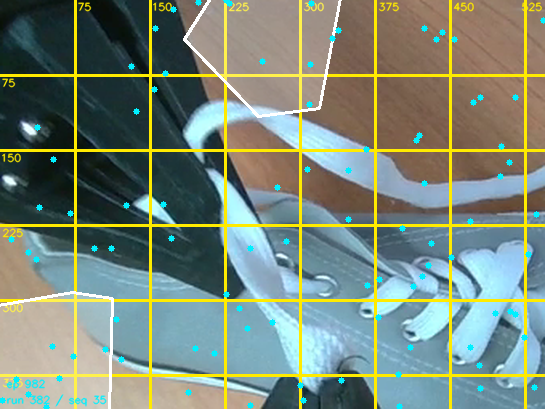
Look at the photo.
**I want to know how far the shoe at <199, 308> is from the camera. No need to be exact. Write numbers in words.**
twenty-three centimetres

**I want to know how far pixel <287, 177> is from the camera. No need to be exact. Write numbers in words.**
twenty-nine centimetres

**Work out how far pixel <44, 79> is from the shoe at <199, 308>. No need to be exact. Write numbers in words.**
eleven centimetres

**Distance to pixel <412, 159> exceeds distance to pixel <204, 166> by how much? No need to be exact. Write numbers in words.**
thirteen centimetres

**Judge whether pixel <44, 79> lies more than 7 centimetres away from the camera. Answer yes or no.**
yes

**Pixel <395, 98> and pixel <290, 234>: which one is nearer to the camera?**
pixel <290, 234>

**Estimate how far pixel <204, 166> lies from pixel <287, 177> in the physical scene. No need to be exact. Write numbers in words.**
fourteen centimetres

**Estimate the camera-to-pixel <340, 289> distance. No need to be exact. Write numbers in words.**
twenty-one centimetres

